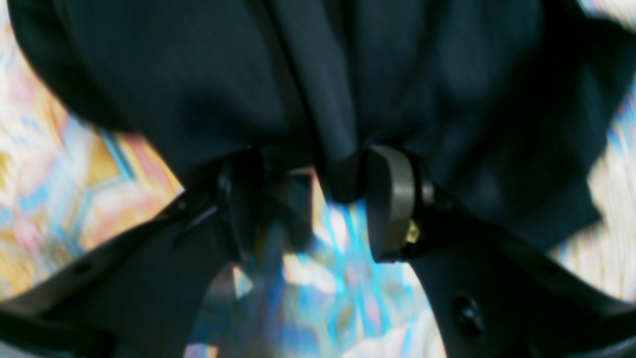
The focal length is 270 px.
Query: the point at (395, 299) further than 180mm from cam
Reply YES or NO.
Result: NO.
Query: The point at (365, 282) from the point at (20, 265), distance in mm?
Result: 155mm.
Query: Camera-to-point at (20, 265) range in mm?
Result: 114mm.
Query: Are the camera and the point at (365, 282) separated by more than 200mm? Reply YES or NO.
Result: NO.
